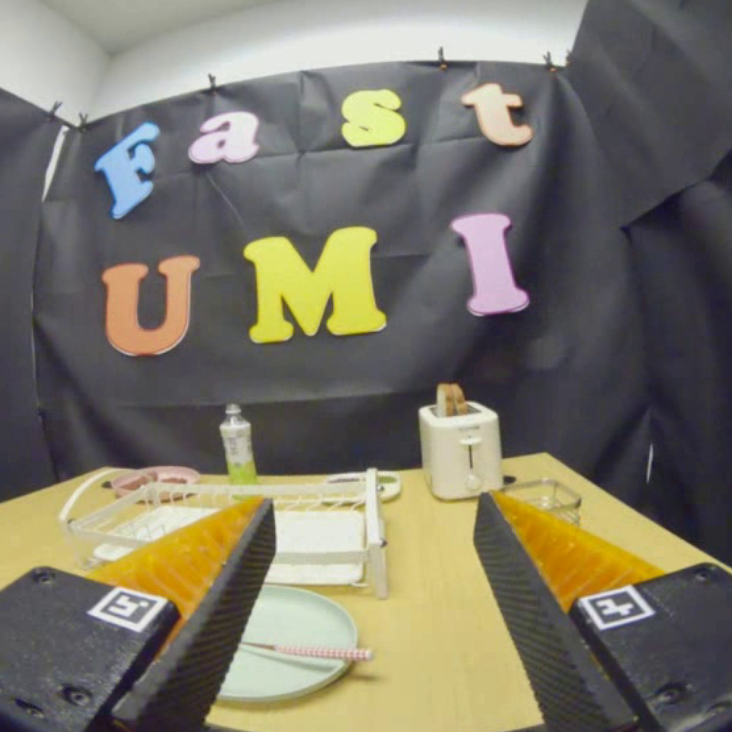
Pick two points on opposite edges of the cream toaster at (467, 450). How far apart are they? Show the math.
True span ≈ 13.2 cm
Endpoints: (421, 453), (499, 448)
Span in pixels = sqrt((499 - 421)^2 + (453 - 448)^2) = 78 px
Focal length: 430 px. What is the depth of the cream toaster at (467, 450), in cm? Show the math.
Distance = focal length * true span / span in pixels = 430 * 13.2 / 78 = 72.8 cm
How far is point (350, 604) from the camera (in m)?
0.344
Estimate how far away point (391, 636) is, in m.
0.277
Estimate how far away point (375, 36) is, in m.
1.181
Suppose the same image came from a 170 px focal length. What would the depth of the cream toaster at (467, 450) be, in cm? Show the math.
Distance = focal length * true span / span in pixels = 170 * 13.2 / 78 = 28.8 cm
